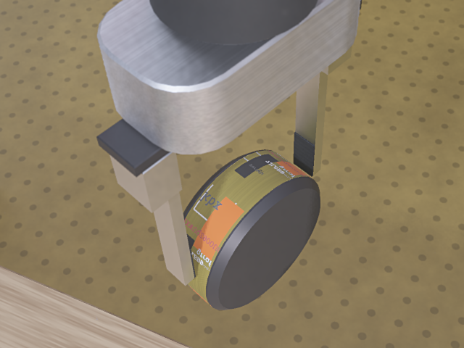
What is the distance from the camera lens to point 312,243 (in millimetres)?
1440

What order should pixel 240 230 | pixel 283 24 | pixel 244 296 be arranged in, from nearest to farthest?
pixel 283 24
pixel 240 230
pixel 244 296

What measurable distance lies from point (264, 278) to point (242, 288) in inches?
0.76

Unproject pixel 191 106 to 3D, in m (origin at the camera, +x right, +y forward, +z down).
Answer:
(-0.014, 0.240, -0.022)

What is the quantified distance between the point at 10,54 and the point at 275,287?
96.1 centimetres

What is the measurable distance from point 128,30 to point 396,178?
134.5 centimetres

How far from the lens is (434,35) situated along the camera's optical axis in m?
1.836

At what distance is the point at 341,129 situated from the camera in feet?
5.374

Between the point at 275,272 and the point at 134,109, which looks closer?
the point at 134,109

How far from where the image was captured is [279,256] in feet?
1.279

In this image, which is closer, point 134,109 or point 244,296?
point 134,109

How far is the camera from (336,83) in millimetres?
1735

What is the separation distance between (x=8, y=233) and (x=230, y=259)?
4.038 feet

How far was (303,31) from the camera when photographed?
0.256m

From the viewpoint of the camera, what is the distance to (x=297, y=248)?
403mm

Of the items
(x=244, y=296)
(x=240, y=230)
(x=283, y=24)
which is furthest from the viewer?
(x=244, y=296)

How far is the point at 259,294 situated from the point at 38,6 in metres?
1.748

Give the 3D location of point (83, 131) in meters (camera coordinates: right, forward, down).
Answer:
(-0.342, 1.665, -0.098)

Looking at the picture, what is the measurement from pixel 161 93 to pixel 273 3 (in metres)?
0.046

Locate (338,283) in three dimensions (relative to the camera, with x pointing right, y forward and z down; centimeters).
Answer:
(20.3, 137.9, 21.0)

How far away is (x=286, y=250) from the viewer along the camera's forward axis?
0.392 meters

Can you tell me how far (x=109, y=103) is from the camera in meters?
1.722
